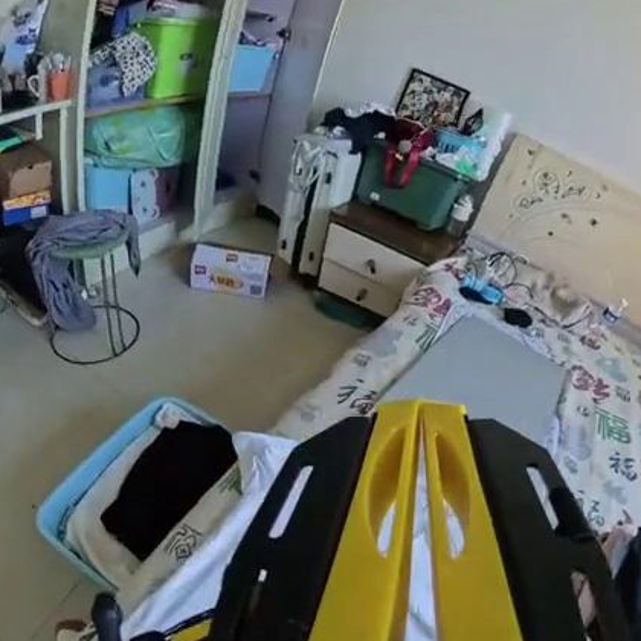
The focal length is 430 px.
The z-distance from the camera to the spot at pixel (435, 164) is 2.7 m.
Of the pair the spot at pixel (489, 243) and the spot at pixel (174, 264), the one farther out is the spot at pixel (174, 264).
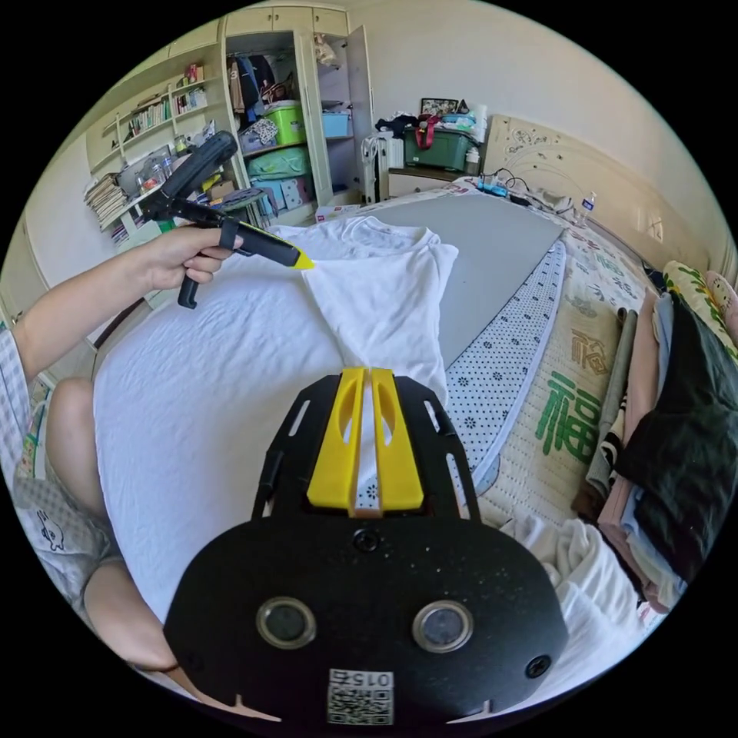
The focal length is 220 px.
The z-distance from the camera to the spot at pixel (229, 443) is 0.3 m.
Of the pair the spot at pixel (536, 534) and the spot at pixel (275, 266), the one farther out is the spot at pixel (275, 266).
